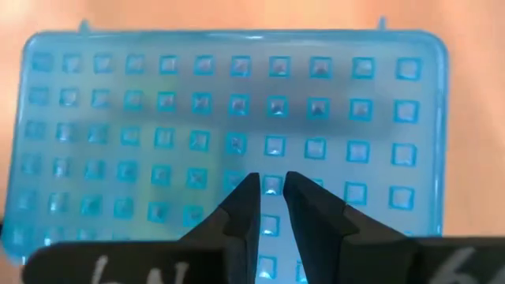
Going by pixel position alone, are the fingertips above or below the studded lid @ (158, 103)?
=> In the photo, the fingertips are below the studded lid @ (158, 103).
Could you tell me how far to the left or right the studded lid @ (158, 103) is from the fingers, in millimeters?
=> From here, 58 mm to the left.
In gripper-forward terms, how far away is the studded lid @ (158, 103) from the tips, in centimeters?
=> 3.5 cm.
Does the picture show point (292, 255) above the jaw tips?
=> No.
